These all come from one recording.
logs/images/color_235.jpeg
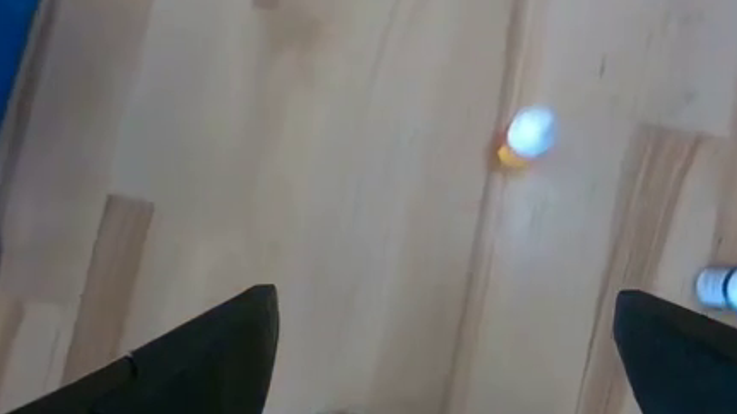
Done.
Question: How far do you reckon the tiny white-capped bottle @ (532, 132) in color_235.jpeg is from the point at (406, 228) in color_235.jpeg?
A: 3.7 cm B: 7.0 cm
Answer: B

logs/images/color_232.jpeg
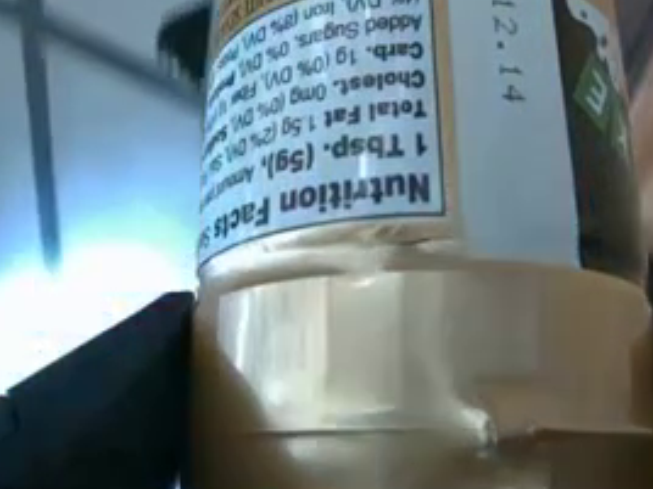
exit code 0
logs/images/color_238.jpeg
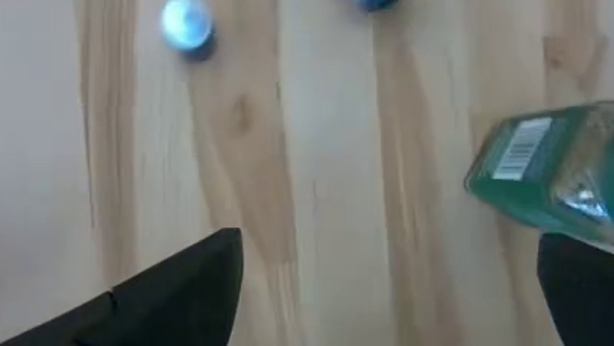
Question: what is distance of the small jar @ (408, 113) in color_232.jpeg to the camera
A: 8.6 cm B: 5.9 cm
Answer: A

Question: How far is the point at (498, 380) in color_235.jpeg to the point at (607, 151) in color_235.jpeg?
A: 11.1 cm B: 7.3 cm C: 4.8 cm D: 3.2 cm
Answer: A

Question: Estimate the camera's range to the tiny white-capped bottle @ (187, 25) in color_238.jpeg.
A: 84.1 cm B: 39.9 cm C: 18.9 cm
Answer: C

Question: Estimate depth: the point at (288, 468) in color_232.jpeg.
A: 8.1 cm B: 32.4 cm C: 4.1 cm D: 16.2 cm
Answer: A

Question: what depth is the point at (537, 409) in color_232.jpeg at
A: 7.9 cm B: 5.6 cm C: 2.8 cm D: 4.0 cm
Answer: A

